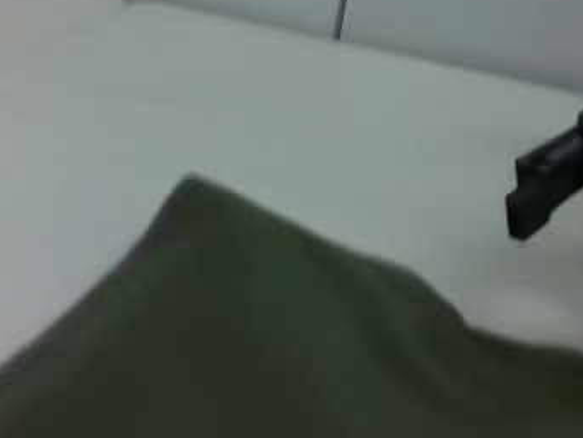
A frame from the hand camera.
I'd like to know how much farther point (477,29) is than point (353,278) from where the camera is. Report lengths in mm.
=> 348 mm
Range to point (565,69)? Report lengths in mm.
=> 812 mm
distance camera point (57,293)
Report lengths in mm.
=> 433 mm
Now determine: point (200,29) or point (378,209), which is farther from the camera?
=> Point (200,29)
